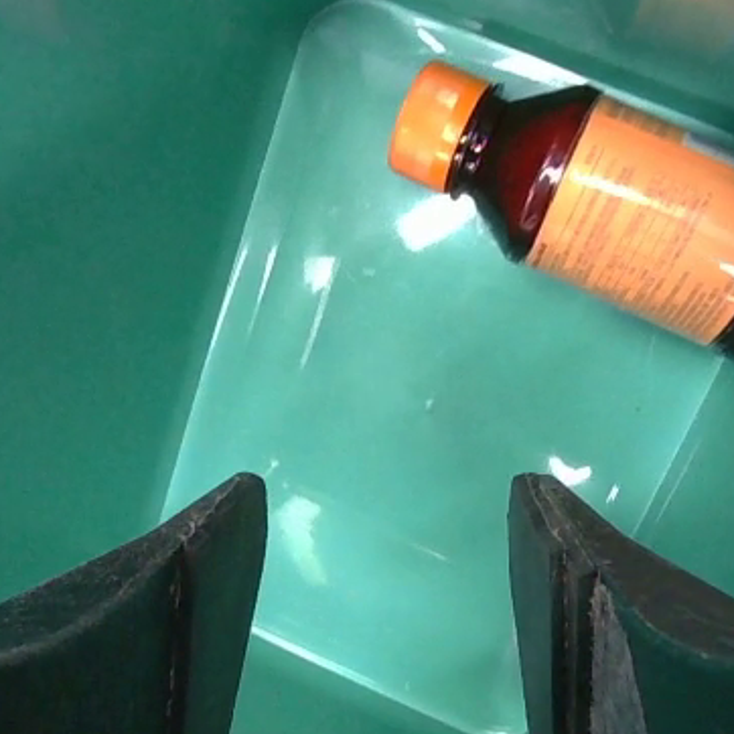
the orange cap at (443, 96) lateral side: Right
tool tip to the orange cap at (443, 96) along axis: 0.086m
